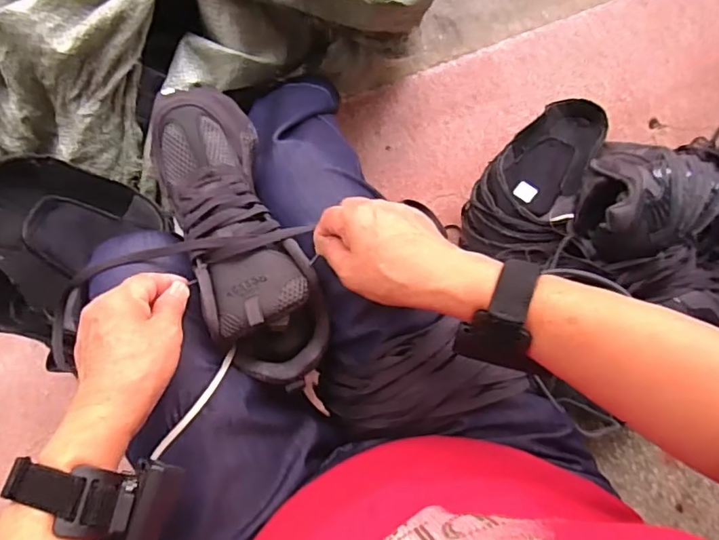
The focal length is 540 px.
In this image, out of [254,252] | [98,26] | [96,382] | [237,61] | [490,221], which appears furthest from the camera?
[490,221]

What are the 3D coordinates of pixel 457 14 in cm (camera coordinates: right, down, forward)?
(16.9, -43.9, 92.8)

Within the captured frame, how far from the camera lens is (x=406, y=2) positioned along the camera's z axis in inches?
24.44

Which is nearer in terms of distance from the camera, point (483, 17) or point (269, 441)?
point (269, 441)

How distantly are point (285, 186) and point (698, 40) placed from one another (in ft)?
2.83

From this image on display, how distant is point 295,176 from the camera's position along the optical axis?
0.45 metres

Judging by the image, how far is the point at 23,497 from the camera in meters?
0.28

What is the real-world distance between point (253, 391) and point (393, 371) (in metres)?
0.12

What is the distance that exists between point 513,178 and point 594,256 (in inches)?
7.22

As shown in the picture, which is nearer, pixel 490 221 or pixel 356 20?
pixel 356 20

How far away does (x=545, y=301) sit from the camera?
30.5 centimetres

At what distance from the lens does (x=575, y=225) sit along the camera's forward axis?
2.409 ft

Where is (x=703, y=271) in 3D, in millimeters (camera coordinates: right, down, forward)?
(459, 1, 721)

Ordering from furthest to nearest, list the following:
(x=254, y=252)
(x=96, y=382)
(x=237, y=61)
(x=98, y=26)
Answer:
(x=237, y=61), (x=98, y=26), (x=254, y=252), (x=96, y=382)

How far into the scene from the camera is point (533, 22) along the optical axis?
36.07 inches

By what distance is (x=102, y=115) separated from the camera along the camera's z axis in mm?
602

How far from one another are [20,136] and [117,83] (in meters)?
0.12

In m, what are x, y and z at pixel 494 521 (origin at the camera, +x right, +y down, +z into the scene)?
(0.054, 0.100, 0.216)

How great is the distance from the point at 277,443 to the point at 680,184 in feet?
1.87

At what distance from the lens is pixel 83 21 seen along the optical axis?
54.5cm

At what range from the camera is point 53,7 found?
532 millimetres

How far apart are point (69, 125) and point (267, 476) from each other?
1.454ft

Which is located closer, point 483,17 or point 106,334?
point 106,334
